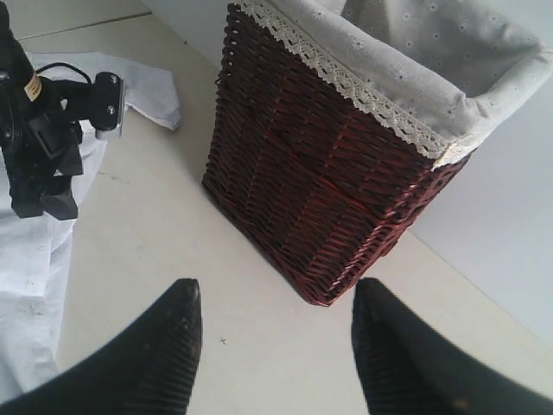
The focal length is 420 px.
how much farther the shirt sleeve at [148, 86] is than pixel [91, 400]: 72.8 cm.
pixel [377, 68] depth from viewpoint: 35.6 cm.
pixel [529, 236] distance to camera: 59.6 cm.
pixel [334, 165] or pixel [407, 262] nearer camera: Pixel [334, 165].
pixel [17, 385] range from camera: 44.5 cm.
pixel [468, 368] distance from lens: 7.4 cm.
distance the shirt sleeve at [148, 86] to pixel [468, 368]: 79.7 cm.
